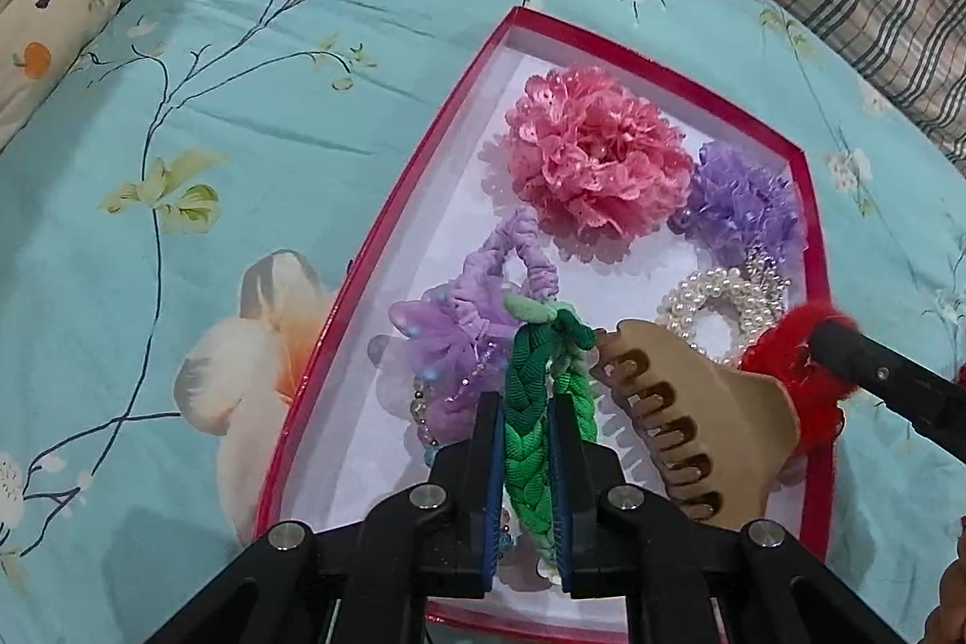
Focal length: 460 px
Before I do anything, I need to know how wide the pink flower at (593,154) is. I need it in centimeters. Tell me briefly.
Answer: I'd say 8.4 cm.
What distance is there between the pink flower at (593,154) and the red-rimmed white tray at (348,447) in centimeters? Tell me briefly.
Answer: The distance is about 15.2 cm.
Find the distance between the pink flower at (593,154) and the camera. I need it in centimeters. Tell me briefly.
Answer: I'd estimate 19.3 cm.
